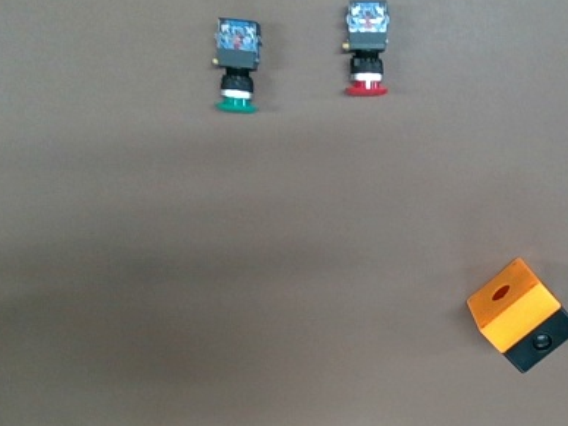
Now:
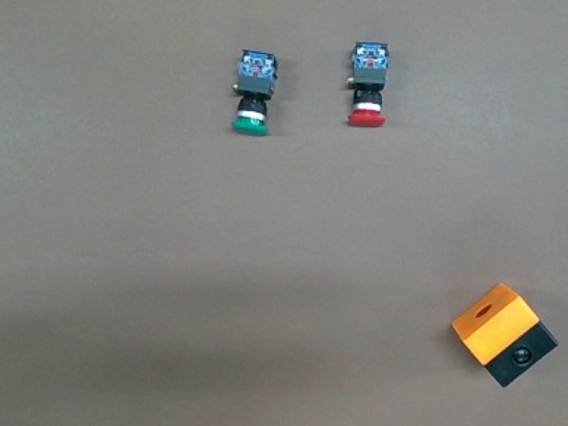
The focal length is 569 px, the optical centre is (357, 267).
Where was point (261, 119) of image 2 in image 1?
[247, 98]
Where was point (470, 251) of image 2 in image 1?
[485, 225]
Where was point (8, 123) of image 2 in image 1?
out of view
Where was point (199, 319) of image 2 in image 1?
[202, 309]
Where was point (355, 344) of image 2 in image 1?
[365, 326]
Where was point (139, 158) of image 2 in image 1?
[118, 145]
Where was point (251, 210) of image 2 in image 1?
[245, 194]
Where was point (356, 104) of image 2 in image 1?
[354, 74]
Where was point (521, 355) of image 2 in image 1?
[541, 341]
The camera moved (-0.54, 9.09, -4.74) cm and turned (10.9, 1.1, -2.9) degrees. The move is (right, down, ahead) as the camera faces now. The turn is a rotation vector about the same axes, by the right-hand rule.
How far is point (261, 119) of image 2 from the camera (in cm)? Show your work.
In image 1: (247, 98)
Lens distortion: small
Without the rotation = (247, 98) rotated by (-10.9, -1.1, 2.9) degrees = (246, 205)
Shift in y = 205 - 119 = 86 px
Pixels from centre = 205 - 267 = -62 px
Depth = (focal length * move down - pixels from centre * move ahead) / shift = (569 * 9.09 - (-62) * (-4.74)) / 86 = (5172.21 - 293.88) / 86 = 4878.33 / 86 = 56.7 cm
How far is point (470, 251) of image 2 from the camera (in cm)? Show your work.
In image 1: (485, 225)
Lens distortion: small
Without the rotation = (485, 225) rotated by (-10.9, -1.1, 2.9) degrees = (473, 340)
Shift in y = 340 - 251 = 89 px
Pixels from centre = 340 - 267 = 73 px
Depth = (focal length * move down - pixels from centre * move ahead) / shift = (569 * 9.09 - 73 * (-4.74)) / 89 = (5172.21 - (-346.02)) / 89 = 5518.23 / 89 = 62.0 cm
